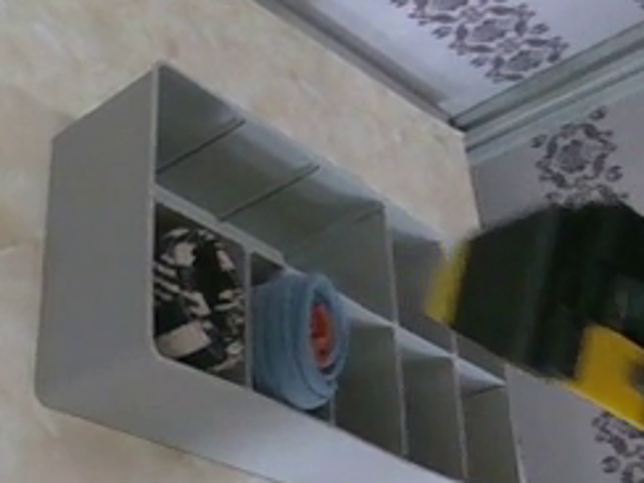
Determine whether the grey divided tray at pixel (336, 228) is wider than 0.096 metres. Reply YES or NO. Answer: YES.
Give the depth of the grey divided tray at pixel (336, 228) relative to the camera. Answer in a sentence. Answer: It's 0.617 metres away.
